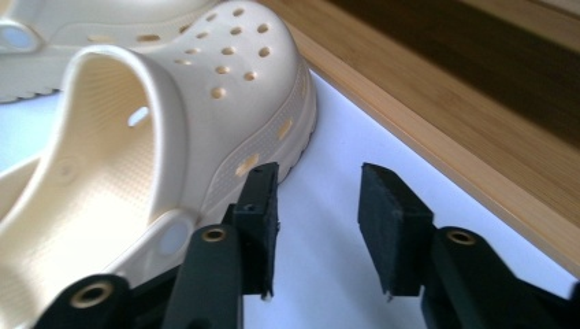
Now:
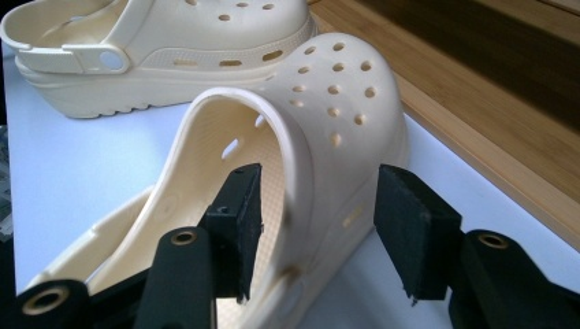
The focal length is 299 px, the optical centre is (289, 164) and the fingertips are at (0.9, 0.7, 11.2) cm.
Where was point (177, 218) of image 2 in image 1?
[80, 182]
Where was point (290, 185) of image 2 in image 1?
[158, 133]
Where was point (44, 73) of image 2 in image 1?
out of view
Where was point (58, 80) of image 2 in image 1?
out of view
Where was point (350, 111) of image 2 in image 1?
[241, 69]
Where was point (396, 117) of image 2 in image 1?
[290, 73]
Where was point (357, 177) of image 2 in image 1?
[246, 127]
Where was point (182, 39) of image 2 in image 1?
[91, 13]
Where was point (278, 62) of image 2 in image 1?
[186, 32]
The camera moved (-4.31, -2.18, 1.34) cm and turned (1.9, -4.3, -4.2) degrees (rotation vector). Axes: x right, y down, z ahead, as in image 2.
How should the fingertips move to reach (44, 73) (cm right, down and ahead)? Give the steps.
Match in image 1: out of view, so can't triangulate
Estimated depth: about 23.2 cm
Right of the camera: about -19.3 cm
Down from the camera: about -7.1 cm
Offset = (right, down, depth) - fingertips = (-19.3, -7.1, 23.2) - (0.9, 0.7, 11.2) = (-20.2, -7.8, 12.0) cm
Between the fingers? no
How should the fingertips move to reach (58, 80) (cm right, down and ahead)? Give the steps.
Match in image 1: out of view, so can't triangulate
Estimated depth: about 23.6 cm
Right of the camera: about -18.5 cm
Down from the camera: about -6.7 cm
Offset = (right, down, depth) - fingertips = (-18.5, -6.7, 23.6) - (0.9, 0.7, 11.2) = (-19.4, -7.4, 12.4) cm
Between the fingers? no
